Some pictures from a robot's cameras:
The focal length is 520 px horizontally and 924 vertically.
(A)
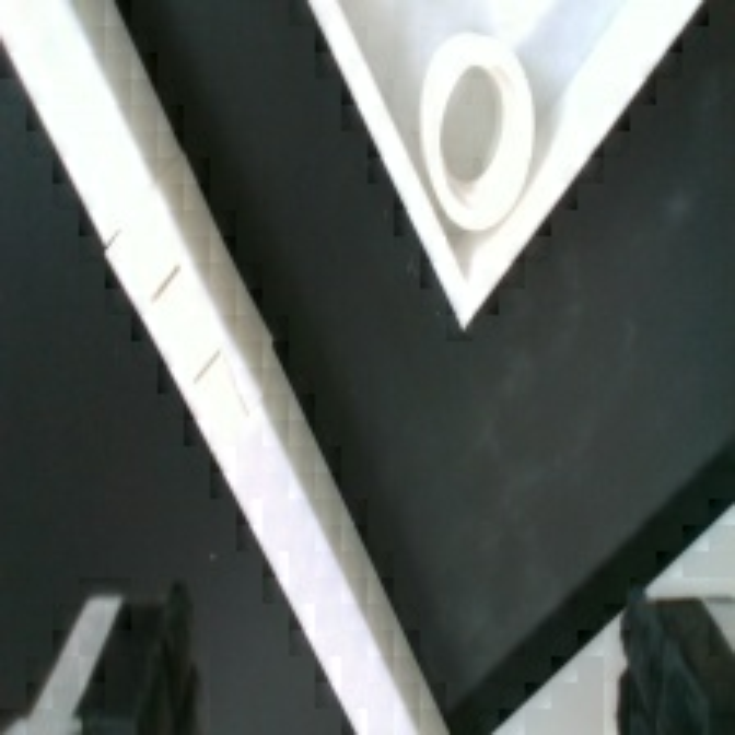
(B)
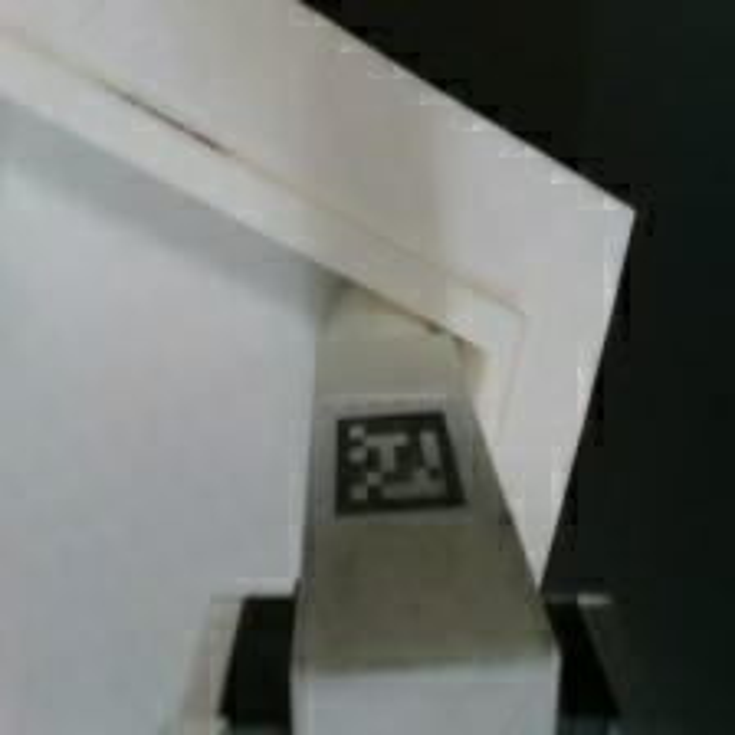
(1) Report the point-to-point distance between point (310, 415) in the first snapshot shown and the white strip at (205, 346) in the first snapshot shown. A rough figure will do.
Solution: roughly 5 cm
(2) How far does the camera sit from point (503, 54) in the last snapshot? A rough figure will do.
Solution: 14 cm from the camera.
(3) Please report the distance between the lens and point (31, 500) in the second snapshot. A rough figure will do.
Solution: Close to 15 cm.
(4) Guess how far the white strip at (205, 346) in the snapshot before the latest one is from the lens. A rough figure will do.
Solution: Maybe 17 cm.
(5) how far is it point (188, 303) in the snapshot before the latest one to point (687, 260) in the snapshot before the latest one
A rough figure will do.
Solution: They're about 19 cm apart.
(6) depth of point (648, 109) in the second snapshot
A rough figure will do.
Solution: Around 15 cm.
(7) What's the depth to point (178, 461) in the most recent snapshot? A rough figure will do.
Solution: About 15 cm from the camera.
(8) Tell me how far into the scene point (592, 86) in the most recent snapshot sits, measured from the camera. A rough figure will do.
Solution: Around 14 cm.
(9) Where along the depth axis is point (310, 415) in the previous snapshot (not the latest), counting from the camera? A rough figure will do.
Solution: It's 21 cm away.
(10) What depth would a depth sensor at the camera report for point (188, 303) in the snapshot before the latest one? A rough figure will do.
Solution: Somewhere near 17 cm.
